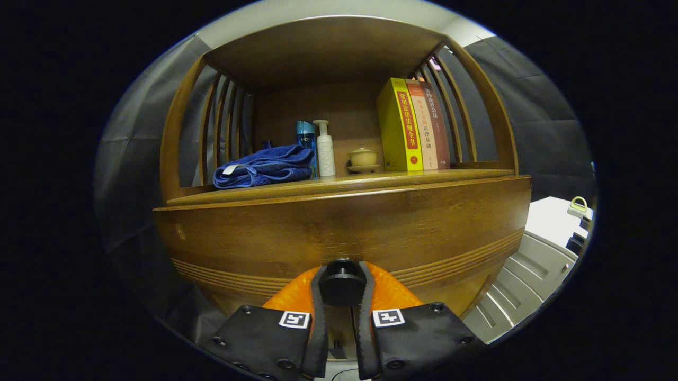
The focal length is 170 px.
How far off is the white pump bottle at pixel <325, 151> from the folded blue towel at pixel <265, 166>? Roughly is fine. 25 cm
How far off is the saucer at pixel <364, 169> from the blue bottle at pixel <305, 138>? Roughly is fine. 19 cm
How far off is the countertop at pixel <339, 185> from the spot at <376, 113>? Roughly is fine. 47 cm
